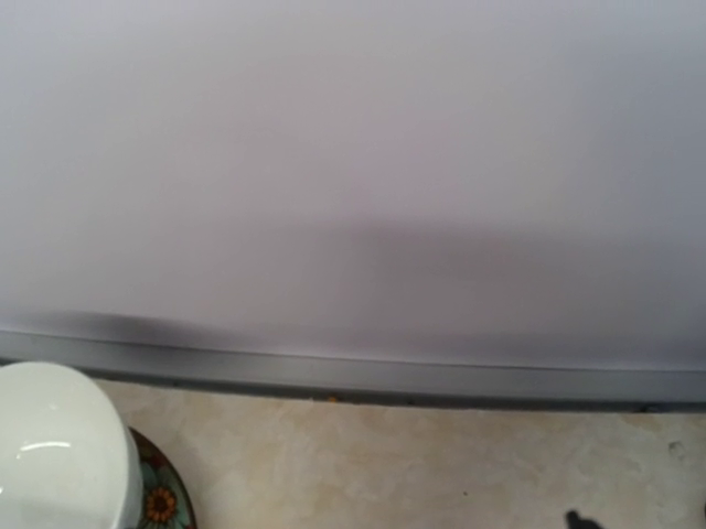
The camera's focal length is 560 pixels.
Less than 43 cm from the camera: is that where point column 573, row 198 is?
Yep.
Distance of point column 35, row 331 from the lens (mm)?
About 352 mm.
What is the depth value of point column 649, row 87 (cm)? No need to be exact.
About 17 cm.
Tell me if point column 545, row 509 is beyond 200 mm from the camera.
Yep.
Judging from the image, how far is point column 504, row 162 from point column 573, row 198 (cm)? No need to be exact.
About 4 cm.
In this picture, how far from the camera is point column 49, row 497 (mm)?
About 249 mm.
